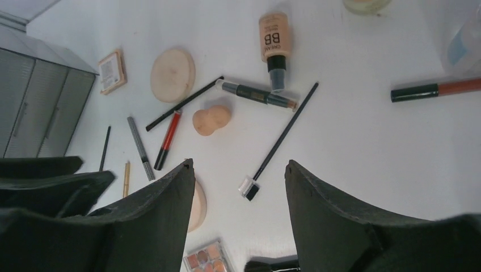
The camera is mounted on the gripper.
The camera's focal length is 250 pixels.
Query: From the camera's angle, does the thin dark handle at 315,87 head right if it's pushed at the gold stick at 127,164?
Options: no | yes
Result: no
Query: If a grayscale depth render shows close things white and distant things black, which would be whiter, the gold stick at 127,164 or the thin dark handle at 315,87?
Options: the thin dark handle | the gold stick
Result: the thin dark handle
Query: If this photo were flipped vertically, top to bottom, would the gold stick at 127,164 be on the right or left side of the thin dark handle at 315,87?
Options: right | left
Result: left
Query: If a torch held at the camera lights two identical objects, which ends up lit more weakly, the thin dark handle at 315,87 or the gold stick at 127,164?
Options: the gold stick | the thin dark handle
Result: the gold stick
